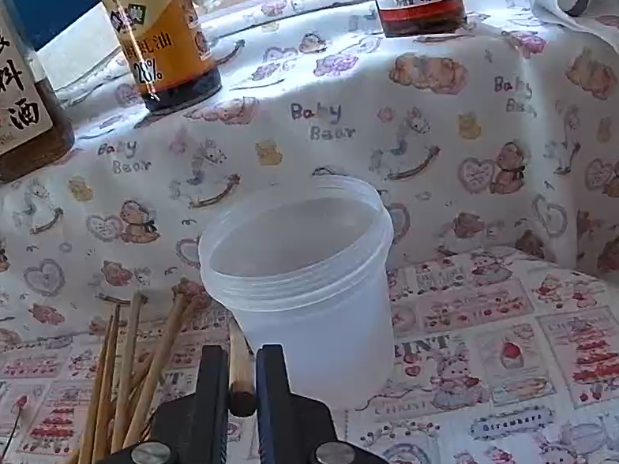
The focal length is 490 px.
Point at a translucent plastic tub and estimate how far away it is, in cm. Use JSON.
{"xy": [302, 290], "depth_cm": 20.4}
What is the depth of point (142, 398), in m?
0.29
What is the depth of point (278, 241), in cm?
27.8
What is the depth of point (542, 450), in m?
0.18
